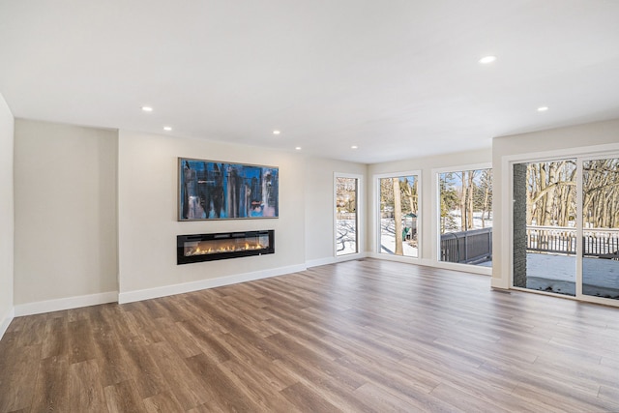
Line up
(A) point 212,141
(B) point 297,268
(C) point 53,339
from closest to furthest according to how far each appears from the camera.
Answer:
(C) point 53,339, (A) point 212,141, (B) point 297,268

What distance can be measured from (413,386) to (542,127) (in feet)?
14.1

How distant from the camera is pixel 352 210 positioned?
8.01 metres

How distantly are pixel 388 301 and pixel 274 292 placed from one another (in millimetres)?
1805

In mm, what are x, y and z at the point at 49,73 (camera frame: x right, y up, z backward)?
(-2259, 1161, -2592)

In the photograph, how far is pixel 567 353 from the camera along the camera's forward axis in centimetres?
278

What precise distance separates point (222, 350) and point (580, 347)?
11.4 feet

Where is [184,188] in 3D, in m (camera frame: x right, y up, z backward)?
(-2.07, 0.30, -4.93)

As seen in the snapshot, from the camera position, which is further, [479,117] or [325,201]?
[325,201]

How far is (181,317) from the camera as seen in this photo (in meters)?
3.79

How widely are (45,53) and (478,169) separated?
6.86 meters

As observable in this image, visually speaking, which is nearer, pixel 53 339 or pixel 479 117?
pixel 53 339

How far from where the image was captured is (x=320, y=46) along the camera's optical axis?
219 centimetres

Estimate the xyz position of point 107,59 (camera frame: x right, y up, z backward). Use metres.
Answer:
(-1.60, 1.16, -2.36)

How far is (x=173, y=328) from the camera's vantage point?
3.46 metres

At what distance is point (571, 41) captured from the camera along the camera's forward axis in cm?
211

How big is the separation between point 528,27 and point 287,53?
163cm

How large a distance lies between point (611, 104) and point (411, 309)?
3.38m

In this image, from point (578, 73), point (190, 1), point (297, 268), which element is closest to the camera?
point (190, 1)

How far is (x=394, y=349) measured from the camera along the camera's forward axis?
2.88m

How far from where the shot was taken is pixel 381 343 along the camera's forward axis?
301 cm

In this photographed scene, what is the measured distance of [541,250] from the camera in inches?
193
